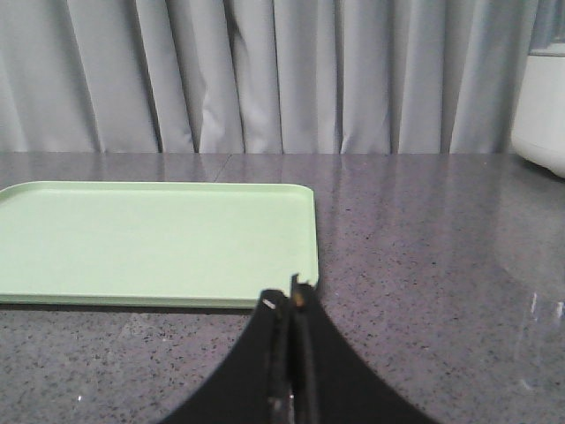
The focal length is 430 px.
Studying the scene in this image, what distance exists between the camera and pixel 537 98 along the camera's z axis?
1.956 ft

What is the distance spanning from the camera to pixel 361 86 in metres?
0.70

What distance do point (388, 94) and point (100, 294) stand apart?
0.56m

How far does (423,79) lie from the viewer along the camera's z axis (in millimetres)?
692

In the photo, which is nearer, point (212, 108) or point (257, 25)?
point (257, 25)

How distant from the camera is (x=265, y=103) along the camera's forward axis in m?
0.73

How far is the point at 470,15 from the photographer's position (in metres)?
0.66

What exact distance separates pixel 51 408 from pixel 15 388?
3.1 cm

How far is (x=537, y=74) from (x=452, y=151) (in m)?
0.18

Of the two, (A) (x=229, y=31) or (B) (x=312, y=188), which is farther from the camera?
(A) (x=229, y=31)

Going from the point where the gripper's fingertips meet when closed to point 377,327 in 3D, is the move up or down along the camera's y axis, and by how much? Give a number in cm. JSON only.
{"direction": "down", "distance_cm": 5.2}

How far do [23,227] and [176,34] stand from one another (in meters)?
0.42

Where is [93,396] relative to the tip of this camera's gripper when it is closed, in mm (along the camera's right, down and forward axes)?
(-104, 73, 121)

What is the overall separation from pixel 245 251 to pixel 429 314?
163 mm

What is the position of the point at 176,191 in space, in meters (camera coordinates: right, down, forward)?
(-0.129, -0.013, 0.543)

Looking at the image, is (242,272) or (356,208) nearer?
(242,272)

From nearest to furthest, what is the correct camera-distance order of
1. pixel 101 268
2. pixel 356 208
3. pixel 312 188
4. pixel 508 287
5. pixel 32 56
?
pixel 508 287
pixel 101 268
pixel 356 208
pixel 312 188
pixel 32 56

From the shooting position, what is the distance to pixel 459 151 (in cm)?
73.6

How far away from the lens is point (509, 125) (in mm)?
725

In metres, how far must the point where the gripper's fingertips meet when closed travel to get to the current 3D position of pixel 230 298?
0.19

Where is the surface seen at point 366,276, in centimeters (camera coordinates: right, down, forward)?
(7.1, 6.0, 35.3)

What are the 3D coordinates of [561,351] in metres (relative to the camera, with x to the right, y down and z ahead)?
(0.172, 0.091, 0.267)

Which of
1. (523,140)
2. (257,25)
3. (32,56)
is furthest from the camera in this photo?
(32,56)

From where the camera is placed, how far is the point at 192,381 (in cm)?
24.7

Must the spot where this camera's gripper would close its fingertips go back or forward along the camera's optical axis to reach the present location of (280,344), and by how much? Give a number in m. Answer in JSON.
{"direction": "back", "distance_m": 0.032}

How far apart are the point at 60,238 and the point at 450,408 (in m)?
0.36

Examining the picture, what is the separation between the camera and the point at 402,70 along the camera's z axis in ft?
2.28
